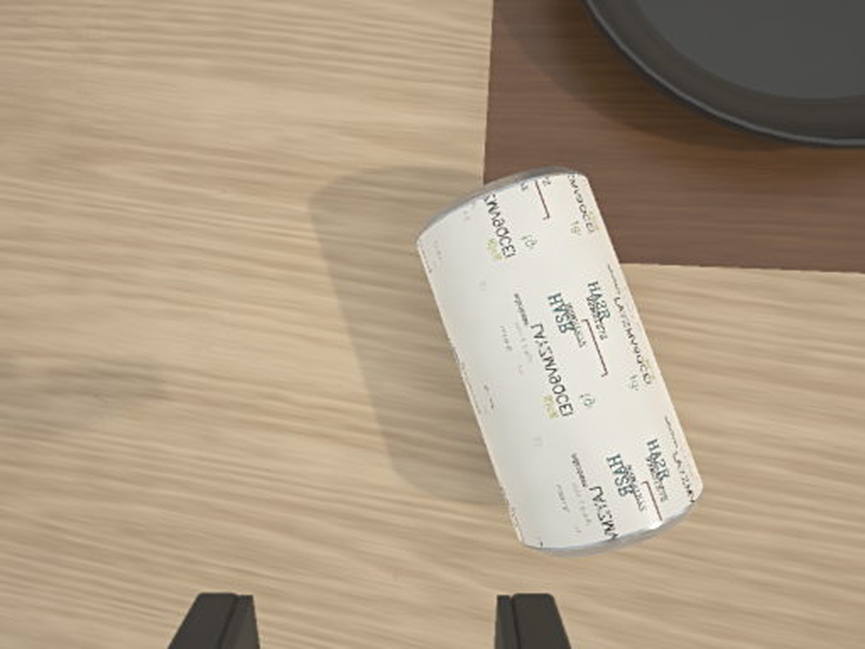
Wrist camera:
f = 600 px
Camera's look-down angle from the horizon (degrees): 83
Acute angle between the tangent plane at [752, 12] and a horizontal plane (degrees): 0
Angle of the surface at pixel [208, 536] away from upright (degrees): 90
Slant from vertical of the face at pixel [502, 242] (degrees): 80
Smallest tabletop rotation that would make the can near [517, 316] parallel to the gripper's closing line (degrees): 71
